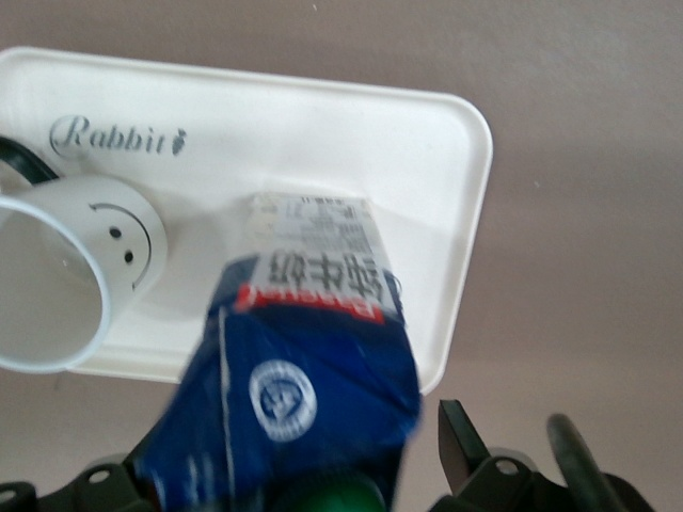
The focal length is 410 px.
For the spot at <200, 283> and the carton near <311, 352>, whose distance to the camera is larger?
spot at <200, 283>
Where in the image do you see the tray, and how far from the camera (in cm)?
<321, 139>, 25.4 cm
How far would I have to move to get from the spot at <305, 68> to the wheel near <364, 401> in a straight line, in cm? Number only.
can't see any wheel
